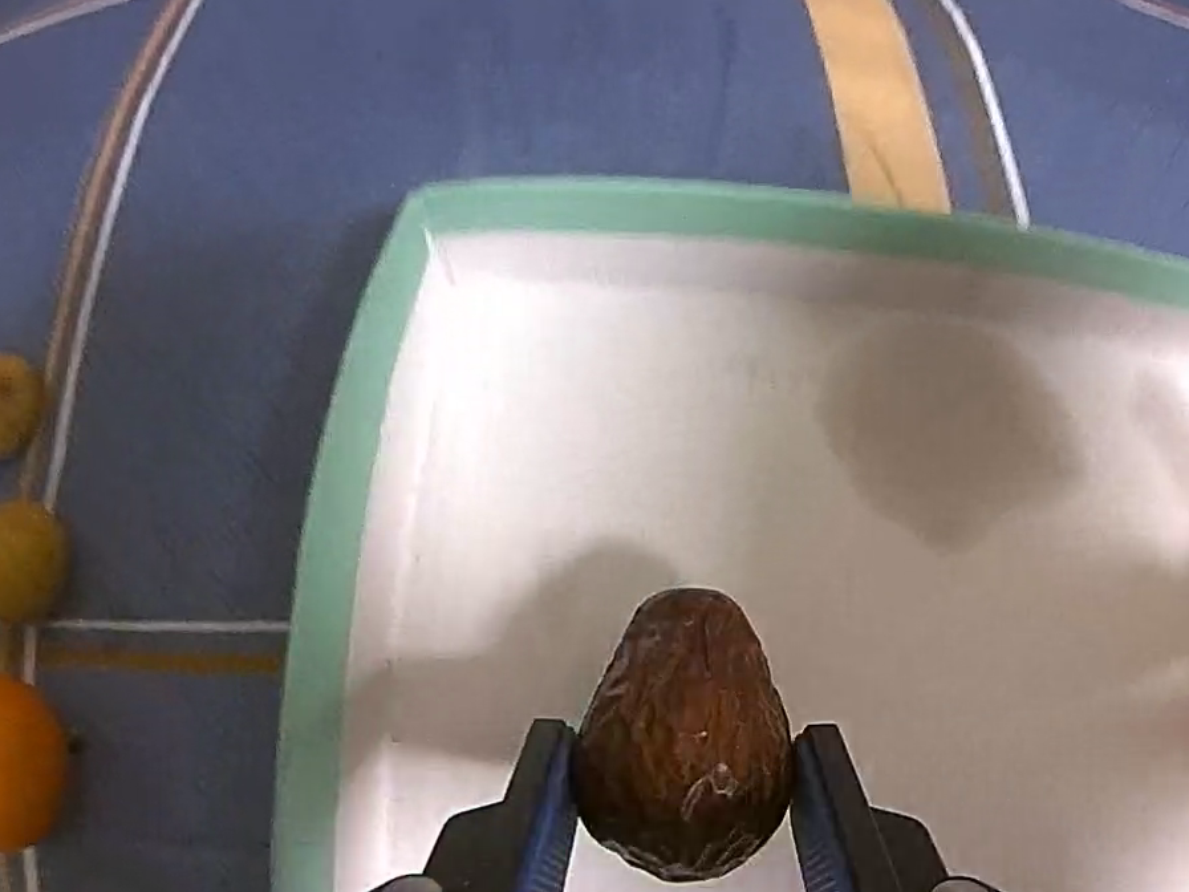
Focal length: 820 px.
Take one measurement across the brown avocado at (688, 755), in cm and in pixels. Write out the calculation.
True size ≈ 3.7 cm
Endpoints: (633, 867), (752, 628)
Size in the image = √((752 − 633)² + (867 − 628)²) = 267 px
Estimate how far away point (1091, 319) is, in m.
0.16
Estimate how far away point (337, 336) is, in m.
0.16
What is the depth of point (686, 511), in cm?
15.2
